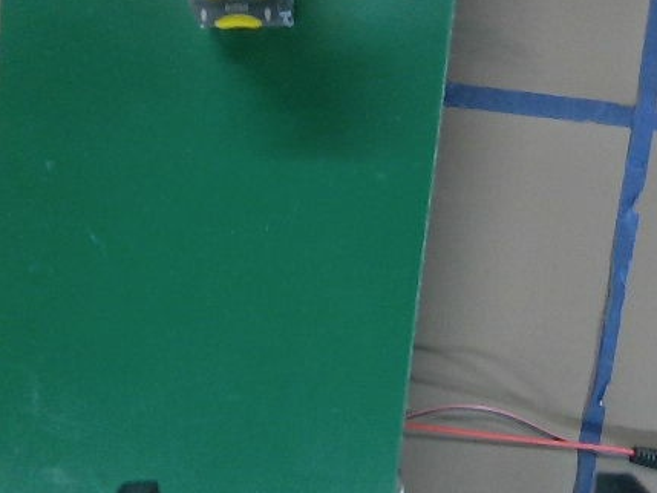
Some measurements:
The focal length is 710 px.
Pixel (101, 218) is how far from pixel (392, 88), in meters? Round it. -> 0.11
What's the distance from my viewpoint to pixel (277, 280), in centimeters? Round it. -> 25
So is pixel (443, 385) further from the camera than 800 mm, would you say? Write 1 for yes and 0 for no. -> 0
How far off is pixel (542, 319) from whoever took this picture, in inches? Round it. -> 13
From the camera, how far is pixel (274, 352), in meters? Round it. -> 0.25
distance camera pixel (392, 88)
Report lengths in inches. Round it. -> 9
